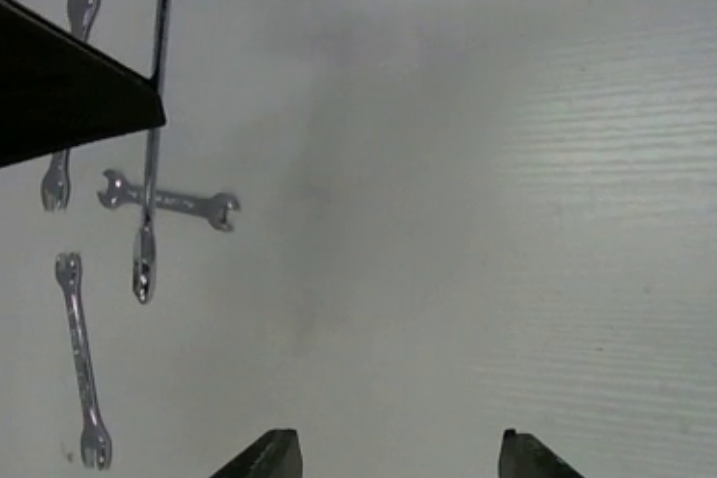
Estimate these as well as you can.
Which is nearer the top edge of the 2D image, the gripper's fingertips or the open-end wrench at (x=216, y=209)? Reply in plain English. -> The open-end wrench at (x=216, y=209) is nearer the top of the 2D image than the gripper's fingertips.
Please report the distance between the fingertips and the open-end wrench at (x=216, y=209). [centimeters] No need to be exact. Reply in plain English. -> From the end effector fingertips to the open-end wrench at (x=216, y=209) it is 31 cm.
